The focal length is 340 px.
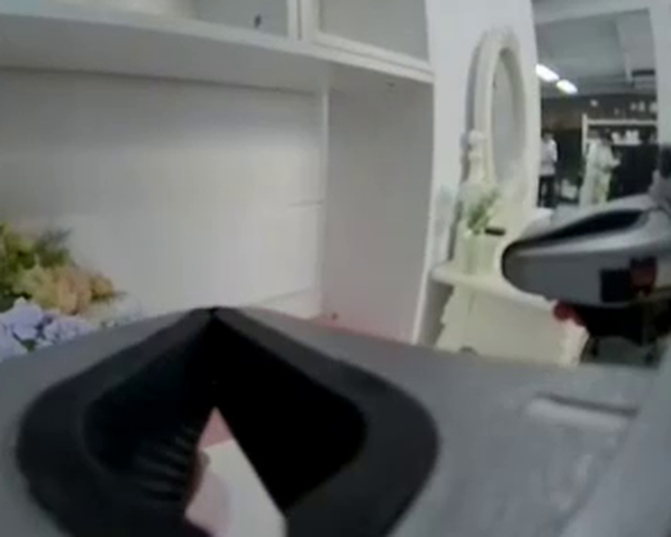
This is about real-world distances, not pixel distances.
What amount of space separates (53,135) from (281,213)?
447 millimetres

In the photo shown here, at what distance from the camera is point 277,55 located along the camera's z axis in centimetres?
32.1

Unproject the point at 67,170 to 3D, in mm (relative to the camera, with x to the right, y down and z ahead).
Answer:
(-362, -115, 365)

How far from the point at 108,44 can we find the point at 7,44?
0.348 feet

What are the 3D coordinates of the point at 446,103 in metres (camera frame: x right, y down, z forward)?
(0.372, -0.476, 1.044)

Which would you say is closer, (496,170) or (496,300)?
(496,300)

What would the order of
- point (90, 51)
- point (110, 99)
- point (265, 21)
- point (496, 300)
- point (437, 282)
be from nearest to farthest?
point (90, 51) < point (265, 21) < point (110, 99) < point (496, 300) < point (437, 282)

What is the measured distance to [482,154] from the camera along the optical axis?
3.994 ft

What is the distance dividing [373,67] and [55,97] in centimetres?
44.0

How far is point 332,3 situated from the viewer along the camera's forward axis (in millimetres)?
561

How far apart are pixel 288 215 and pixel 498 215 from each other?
35.68 inches

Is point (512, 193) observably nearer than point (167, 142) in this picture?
No

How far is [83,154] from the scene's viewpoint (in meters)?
0.37

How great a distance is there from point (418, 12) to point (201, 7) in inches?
13.79

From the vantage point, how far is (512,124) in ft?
5.08

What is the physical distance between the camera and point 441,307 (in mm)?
1349

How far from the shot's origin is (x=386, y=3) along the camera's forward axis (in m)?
0.50

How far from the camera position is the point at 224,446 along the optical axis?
462 millimetres

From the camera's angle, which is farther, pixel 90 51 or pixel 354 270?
pixel 354 270

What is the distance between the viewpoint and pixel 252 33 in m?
0.27

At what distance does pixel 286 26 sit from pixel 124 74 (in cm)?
26.8

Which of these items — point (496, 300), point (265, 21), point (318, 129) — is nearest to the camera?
point (265, 21)

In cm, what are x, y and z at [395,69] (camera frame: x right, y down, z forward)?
(10.0, -26.1, 44.4)
